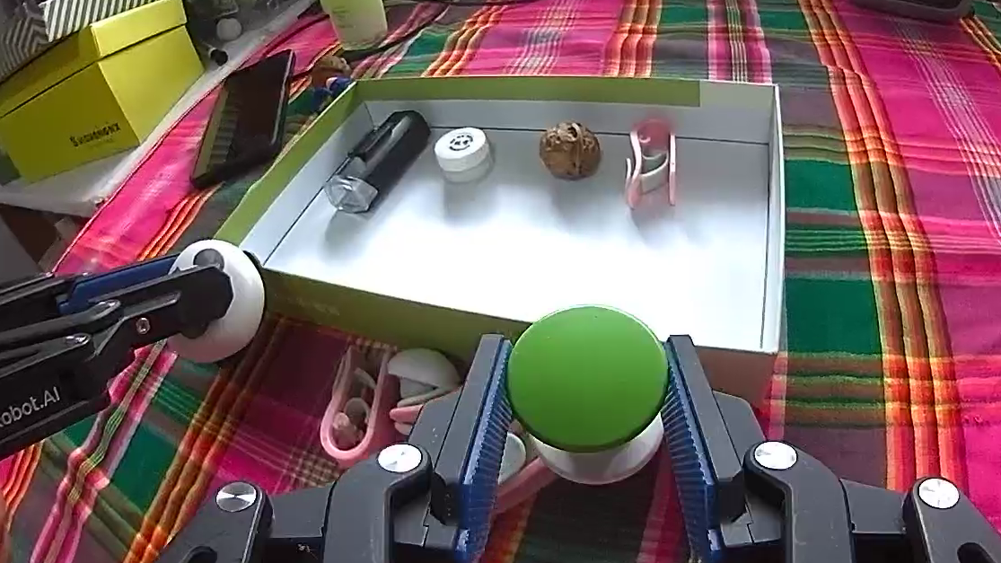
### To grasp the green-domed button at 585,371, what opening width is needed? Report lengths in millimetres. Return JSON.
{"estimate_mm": 32}

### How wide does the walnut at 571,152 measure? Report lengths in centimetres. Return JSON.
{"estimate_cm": 2.8}

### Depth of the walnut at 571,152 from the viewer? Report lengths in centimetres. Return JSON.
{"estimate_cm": 25.0}

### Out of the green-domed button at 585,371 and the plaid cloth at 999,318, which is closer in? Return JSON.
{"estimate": "green-domed button"}

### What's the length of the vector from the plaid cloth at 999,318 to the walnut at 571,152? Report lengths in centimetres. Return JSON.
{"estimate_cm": 20.3}

